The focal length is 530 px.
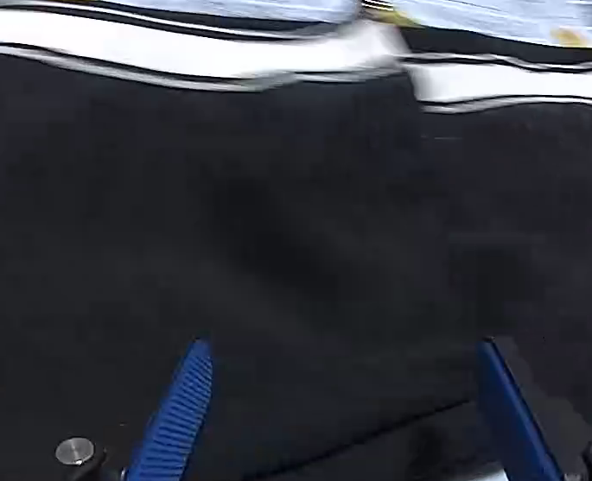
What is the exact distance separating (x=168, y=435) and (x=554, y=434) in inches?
2.67

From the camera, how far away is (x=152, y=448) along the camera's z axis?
8.5 centimetres

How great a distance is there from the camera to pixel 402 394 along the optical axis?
6.97 inches

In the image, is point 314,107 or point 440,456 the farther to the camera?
point 314,107

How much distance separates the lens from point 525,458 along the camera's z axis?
0.081 m

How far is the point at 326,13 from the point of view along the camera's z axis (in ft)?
1.238

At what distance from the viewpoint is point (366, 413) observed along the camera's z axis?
170 mm

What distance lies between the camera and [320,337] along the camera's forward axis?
0.181 metres

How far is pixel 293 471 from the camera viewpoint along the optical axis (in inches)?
6.19

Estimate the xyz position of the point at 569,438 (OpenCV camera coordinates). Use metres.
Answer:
(0.045, 0.034, 0.077)

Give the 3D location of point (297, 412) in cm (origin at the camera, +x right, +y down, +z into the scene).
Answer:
(0.0, 5.5, 16.5)

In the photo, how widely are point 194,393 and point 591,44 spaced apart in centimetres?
58.2

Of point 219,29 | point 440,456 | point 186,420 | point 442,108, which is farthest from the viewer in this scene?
point 442,108

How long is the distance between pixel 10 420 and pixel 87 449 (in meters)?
0.084

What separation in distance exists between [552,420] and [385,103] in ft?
0.586

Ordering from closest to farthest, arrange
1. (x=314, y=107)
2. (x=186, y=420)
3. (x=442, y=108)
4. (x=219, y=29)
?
1. (x=186, y=420)
2. (x=314, y=107)
3. (x=219, y=29)
4. (x=442, y=108)

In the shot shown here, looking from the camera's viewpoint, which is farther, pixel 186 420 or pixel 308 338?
pixel 308 338

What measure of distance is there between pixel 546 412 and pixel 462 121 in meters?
0.240

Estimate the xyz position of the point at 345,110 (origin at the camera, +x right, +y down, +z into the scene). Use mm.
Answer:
(21, -56, 225)

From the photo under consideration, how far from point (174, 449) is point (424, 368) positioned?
0.116 m

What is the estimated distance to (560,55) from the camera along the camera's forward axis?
1.296ft

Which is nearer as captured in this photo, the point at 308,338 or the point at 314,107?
the point at 308,338

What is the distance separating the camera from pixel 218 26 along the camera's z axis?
253mm
